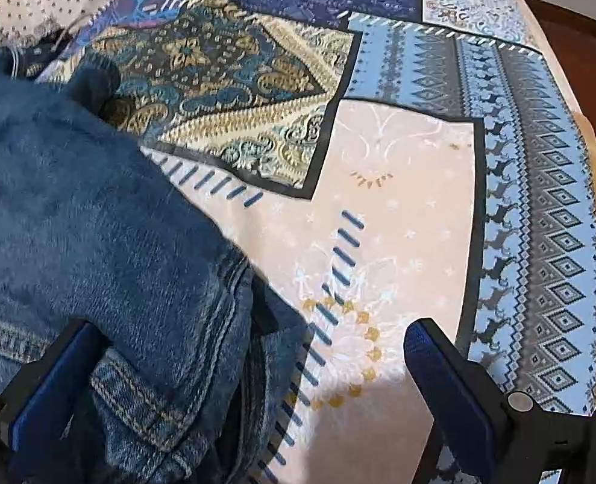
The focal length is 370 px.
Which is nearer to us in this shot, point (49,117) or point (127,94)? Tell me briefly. It looks like point (49,117) is nearer.
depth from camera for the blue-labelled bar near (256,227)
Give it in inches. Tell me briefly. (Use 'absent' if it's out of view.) absent
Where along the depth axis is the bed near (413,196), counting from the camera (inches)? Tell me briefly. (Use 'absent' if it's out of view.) The bed near (413,196) sits about 7.7 inches away.
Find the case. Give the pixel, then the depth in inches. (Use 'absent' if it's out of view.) absent
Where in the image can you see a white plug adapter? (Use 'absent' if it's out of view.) absent
